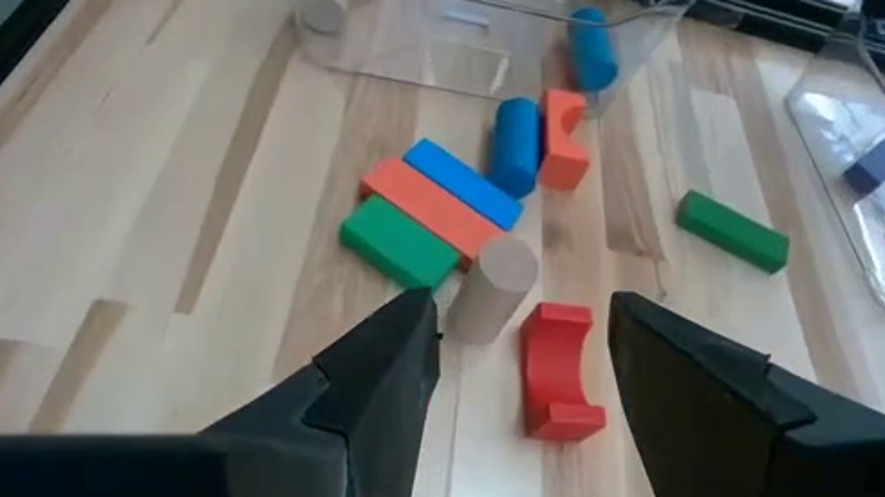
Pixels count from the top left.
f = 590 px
- Pretend the robot grabs the plain wood cylinder located at (499, 282) and brings it to the long green block located at (710, 219). Does the gripper carry it left or right in the frame?
- Right
- In this photo, with respect to the red arch block located at (562, 418), does the long green block located at (710, 219) appear left or right?
- Right
- Does the plain wood cylinder located at (499, 282) have a width below 6 centimeters?
- Yes
